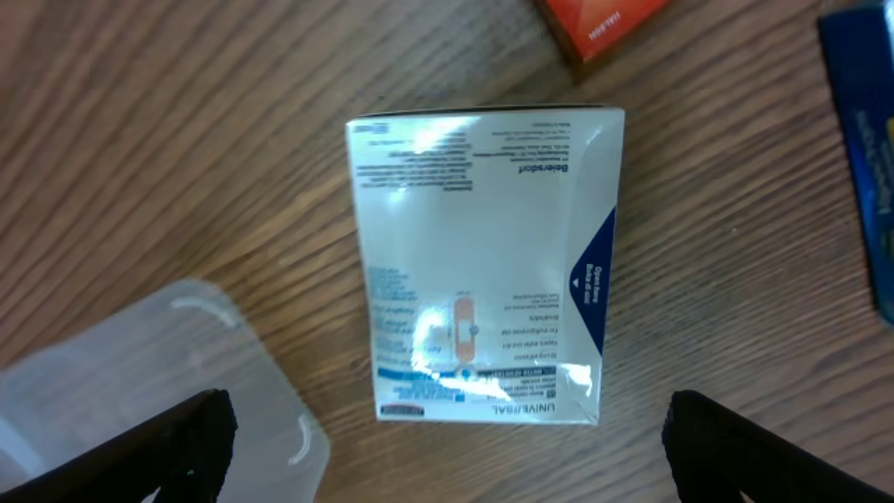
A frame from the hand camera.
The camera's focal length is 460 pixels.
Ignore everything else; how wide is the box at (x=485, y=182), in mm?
77
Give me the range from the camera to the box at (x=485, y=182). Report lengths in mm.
135
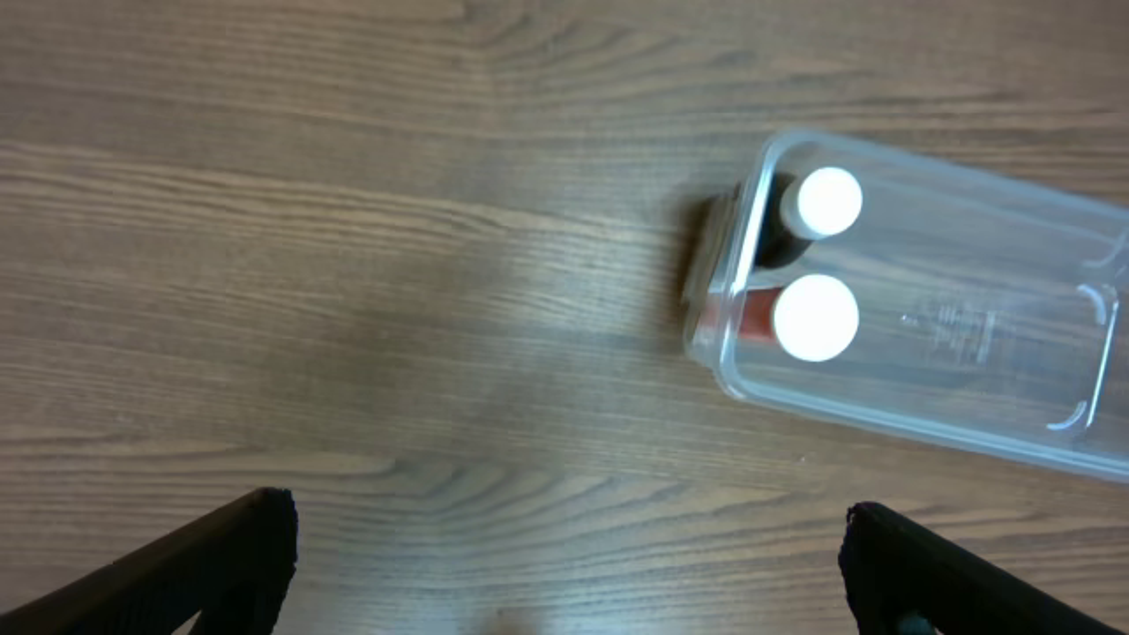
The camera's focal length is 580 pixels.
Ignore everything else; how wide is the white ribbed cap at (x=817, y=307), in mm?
34
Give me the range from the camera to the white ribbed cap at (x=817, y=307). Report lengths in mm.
226
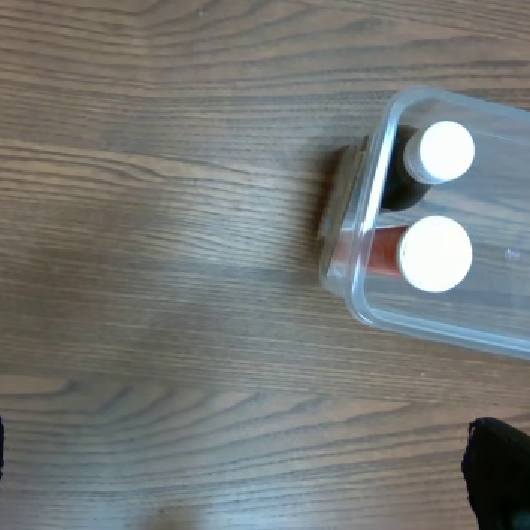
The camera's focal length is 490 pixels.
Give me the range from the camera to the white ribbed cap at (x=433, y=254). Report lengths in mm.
217
